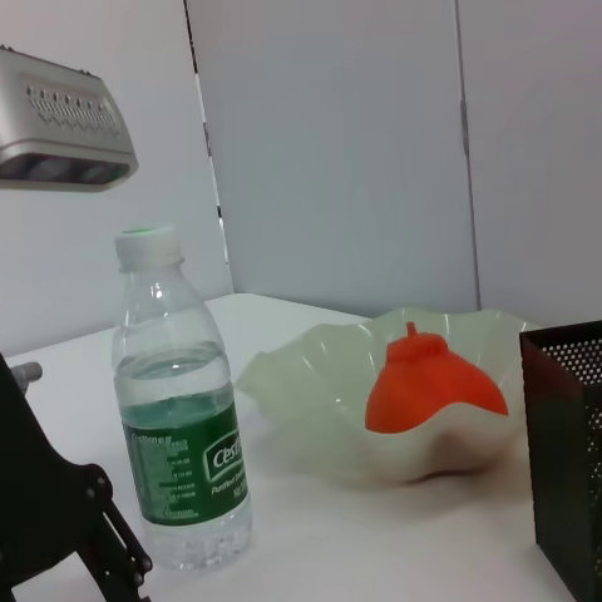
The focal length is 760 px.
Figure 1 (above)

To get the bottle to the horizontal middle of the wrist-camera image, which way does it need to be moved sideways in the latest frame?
right
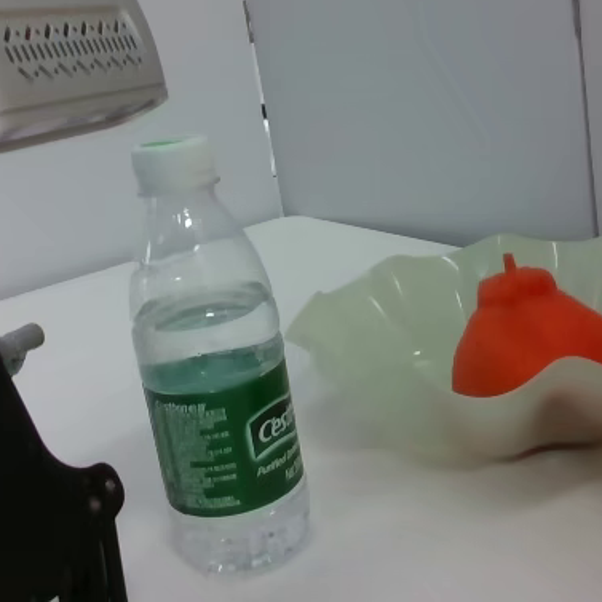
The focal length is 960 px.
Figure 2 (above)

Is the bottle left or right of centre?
left
